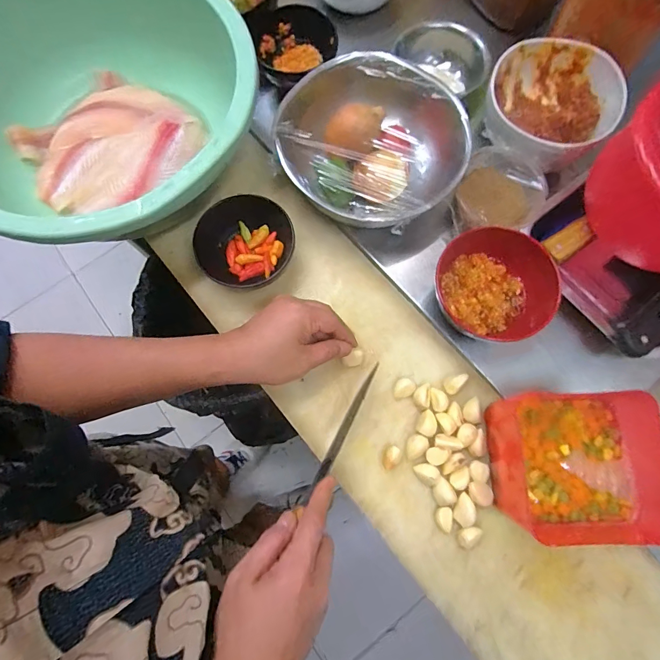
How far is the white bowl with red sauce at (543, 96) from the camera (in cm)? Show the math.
Endpoints: (485, 102), (627, 102)
Real span ≈ 17.6 cm
Span in the image = 627 - 485 = 142 px
Focal length ≈ 390 px
Distance = focal length × real span / span in the image = 390 × 17.6 / 142 = 48.3 cm
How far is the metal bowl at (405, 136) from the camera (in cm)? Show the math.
Endpoints: (273, 137), (472, 137)
Real span ≈ 24.0 cm
Span in the image = 472 - 273 = 199 px
Distance = focal length × real span / span in the image = 390 × 24.0 / 199 = 47.0 cm
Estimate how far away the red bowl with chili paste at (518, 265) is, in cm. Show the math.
Endpoints: (435, 284), (560, 284)
Real span ≈ 13.8 cm
Span in the image = 560 - 435 = 125 px
Distance = focal length × real span / span in the image = 390 × 13.8 / 125 = 43.1 cm
